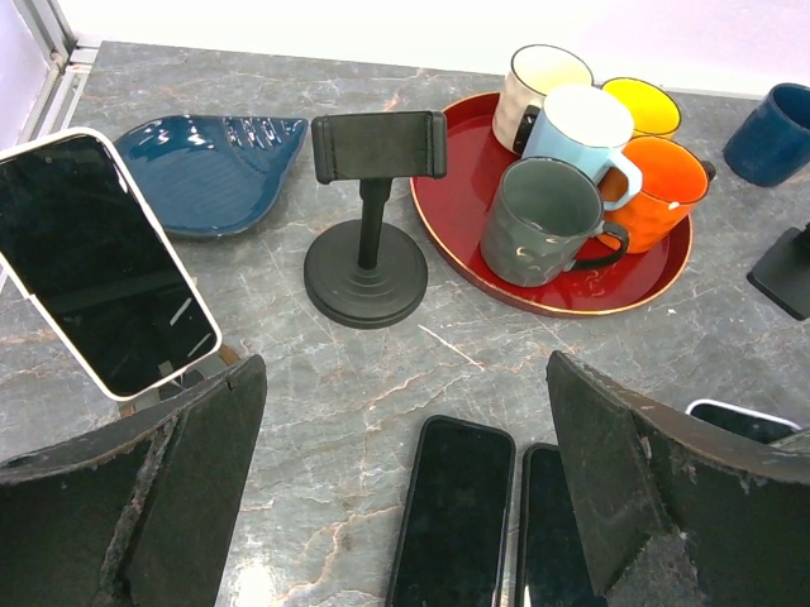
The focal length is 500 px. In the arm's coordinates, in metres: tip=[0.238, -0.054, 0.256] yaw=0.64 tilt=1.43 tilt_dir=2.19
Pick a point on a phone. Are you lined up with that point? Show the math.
Phone: at (89, 253)
Where the gripper would land, going straight down: (362, 508)
Gap right in the image ≈ -0.163 m
Gap up in the image ≈ 0.104 m
Image right, in the arm's axes = (cos(yaw), sin(yaw)) = (cos(0.64), sin(0.64)) = (0.802, 0.597)
Image up, in the arm's axes = (-sin(yaw), cos(yaw)) = (-0.597, 0.802)
Move = gap right · image right + gap up · image up = -0.163 · (0.802, 0.597) + 0.104 · (-0.597, 0.802) = (-0.193, -0.014) m
Goal = tip + move = (0.238, -0.054) + (-0.193, -0.014) = (0.045, -0.068) m
Length of the move = √((-0.193)² + (-0.014)²) = 0.194 m
Lined up (within 0.02 m)? 0.194 ≥ 0.02, so no
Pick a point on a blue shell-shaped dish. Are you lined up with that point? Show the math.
Blue shell-shaped dish: at (209, 173)
Where the gripper would land, going straight down: (362, 508)
Gap right in the image ≈ -0.164 m
Gap up in the image ≈ 0.297 m
Image right, in the arm's axes = (cos(yaw), sin(yaw)) = (cos(0.64), sin(0.64)) = (0.802, 0.597)
Image up, in the arm's axes = (-sin(yaw), cos(yaw)) = (-0.597, 0.802)
Move = gap right · image right + gap up · image up = -0.164 · (0.802, 0.597) + 0.297 · (-0.597, 0.802) = (-0.309, 0.140) m
Goal = tip + move = (0.238, -0.054) + (-0.309, 0.140) = (-0.071, 0.086) m
Length of the move = √((-0.309)² + 0.140²) = 0.339 m
Lined up (within 0.02 m)? 0.339 ≥ 0.02, so no
